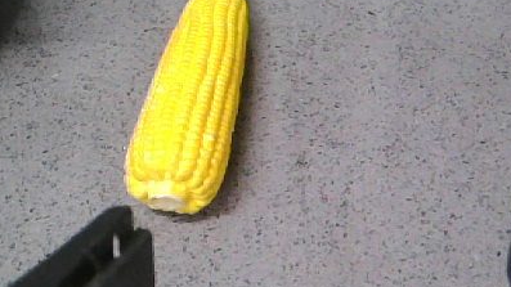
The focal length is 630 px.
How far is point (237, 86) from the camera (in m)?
0.37
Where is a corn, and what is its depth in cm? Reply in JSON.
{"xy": [180, 143], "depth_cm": 31.4}
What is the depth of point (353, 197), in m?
0.34
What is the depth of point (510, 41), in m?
0.42
